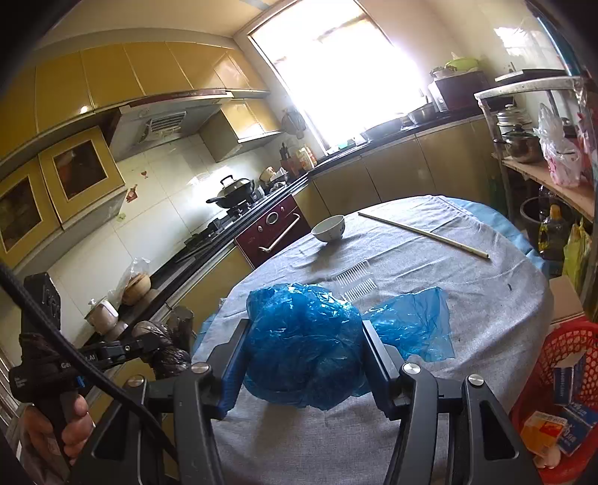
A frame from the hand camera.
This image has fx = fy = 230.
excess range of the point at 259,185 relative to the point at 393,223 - 141 cm
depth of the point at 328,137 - 204 cm
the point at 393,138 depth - 131 cm
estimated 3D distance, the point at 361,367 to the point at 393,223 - 58 cm
